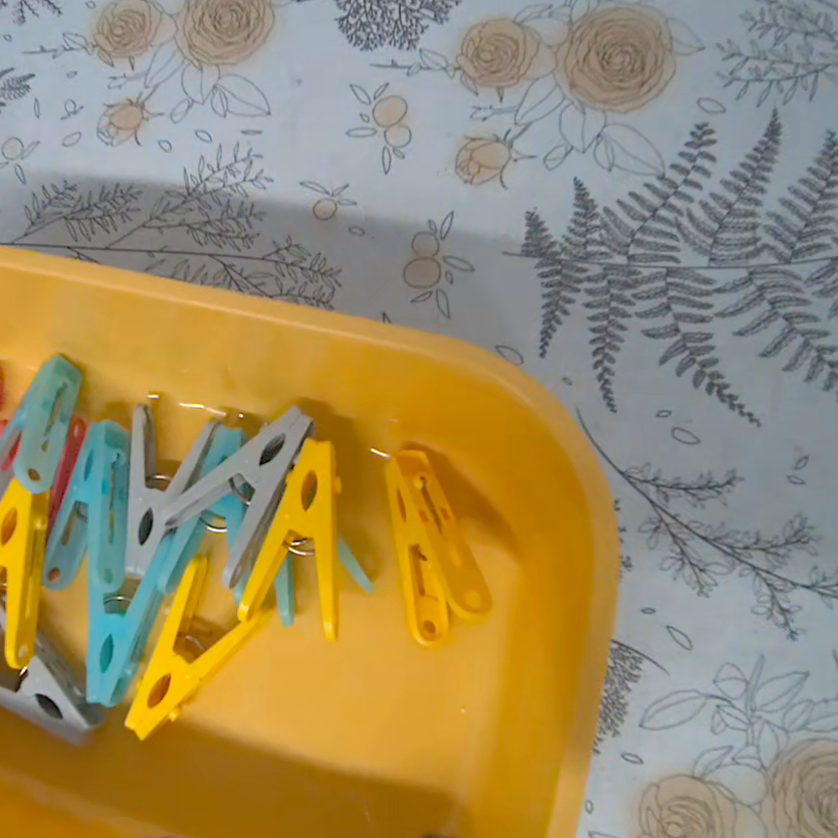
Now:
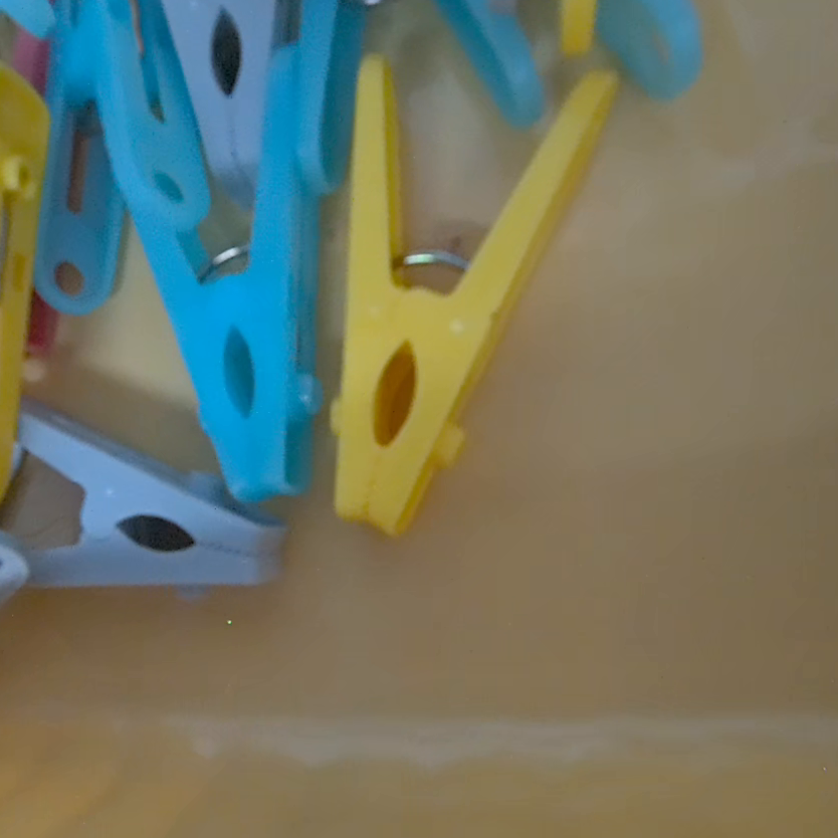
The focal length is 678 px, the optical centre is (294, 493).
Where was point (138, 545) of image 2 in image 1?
[39, 706]
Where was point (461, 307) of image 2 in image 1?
[192, 670]
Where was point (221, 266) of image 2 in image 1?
[115, 610]
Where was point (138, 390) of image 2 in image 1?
[64, 628]
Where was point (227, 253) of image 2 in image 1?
[119, 605]
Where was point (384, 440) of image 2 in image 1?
[150, 706]
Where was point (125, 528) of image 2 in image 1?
[37, 697]
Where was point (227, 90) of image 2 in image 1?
[141, 542]
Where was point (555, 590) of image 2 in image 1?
[196, 787]
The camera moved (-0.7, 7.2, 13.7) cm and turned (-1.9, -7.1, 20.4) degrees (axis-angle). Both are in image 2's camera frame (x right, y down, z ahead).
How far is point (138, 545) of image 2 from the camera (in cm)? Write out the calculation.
Match in image 1: (39, 706)
Lens distortion: small, but non-square pixels can throw off triangulation
Estimated depth ≈ 9.6 cm
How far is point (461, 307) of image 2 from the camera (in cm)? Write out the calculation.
Match in image 1: (192, 670)
Lens distortion: small, but non-square pixels can throw off triangulation
Estimated depth ≈ 8.4 cm
